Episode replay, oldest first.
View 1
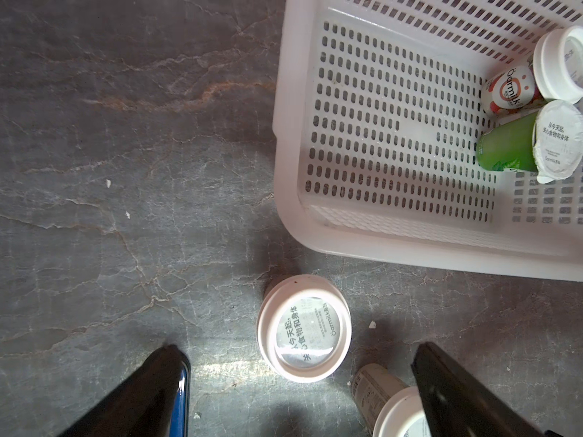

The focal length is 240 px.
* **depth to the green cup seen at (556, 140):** 24.3 centimetres.
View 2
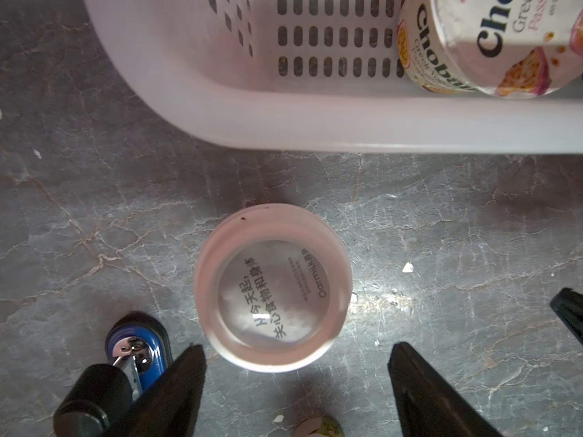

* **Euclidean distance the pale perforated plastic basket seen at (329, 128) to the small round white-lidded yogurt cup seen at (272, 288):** 7.5 centimetres.
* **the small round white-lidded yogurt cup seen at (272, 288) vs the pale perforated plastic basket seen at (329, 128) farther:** The small round white-lidded yogurt cup.
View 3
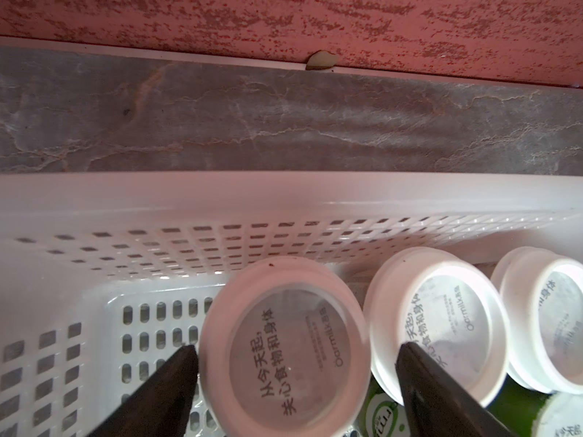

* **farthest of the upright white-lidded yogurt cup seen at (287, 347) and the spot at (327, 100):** The spot at (327, 100).
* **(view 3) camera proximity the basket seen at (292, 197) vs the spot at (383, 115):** The basket seen at (292, 197).
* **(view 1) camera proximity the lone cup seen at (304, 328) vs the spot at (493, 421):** The spot at (493, 421).
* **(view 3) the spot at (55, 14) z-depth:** 17.2 centimetres.
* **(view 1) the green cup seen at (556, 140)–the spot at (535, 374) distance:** 30.1 centimetres.
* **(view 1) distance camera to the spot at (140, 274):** 22.0 centimetres.
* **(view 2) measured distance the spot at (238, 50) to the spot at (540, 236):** 25.4 centimetres.
